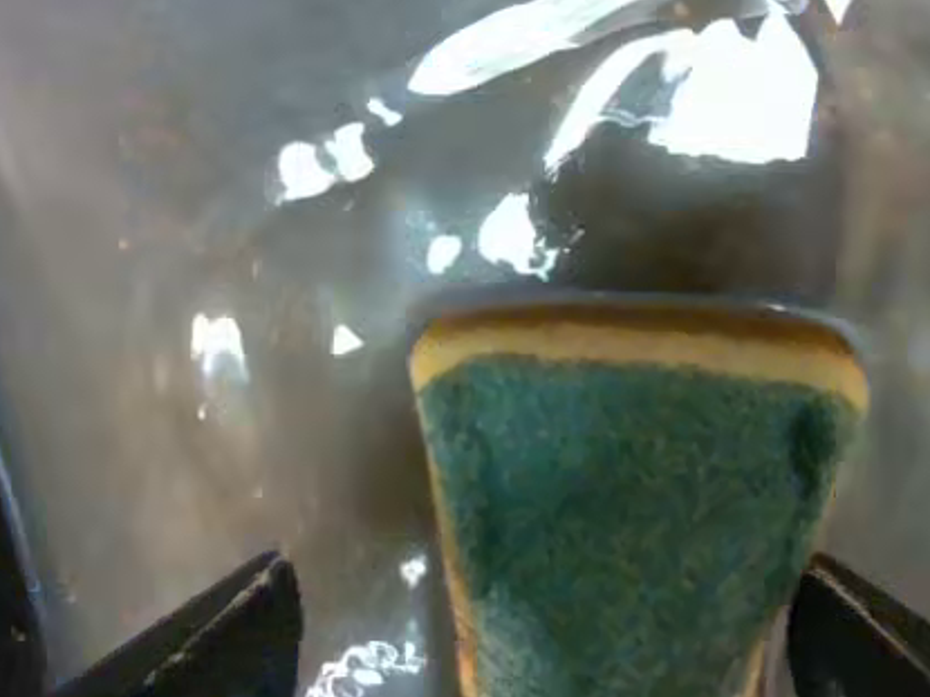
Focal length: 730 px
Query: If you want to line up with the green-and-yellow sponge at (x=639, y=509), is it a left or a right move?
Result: Right for the green-and-yellow sponge at (x=639, y=509).
